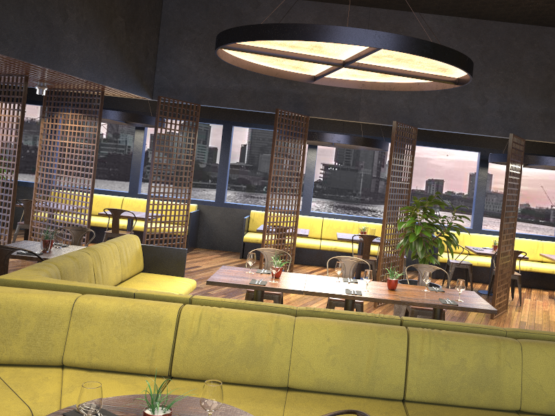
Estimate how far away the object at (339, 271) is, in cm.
626.3
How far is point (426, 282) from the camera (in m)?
6.227
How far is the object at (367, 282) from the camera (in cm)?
592.8
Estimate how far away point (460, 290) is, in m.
5.892
